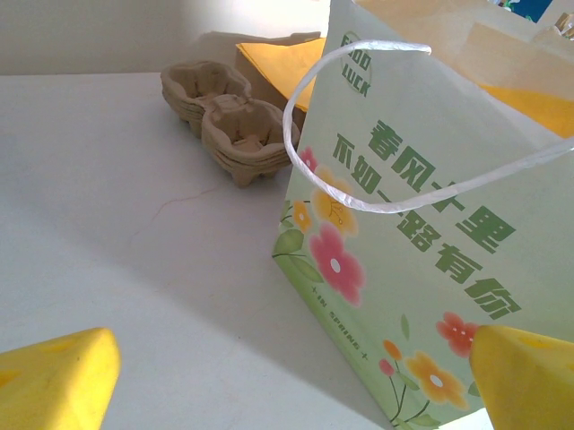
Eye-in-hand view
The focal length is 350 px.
depth reading for the bag at x=404, y=270:
21.2cm
closer to viewer pixel x=244, y=128 vs pixel x=385, y=209:
Pixel x=385, y=209
pixel x=492, y=345 vs pixel x=435, y=210 farther:
Pixel x=435, y=210
pixel x=510, y=268 observed depth:
15.6cm
pixel x=296, y=296 depth estimate:
35.8cm
pixel x=489, y=241 depth value:
15.9cm
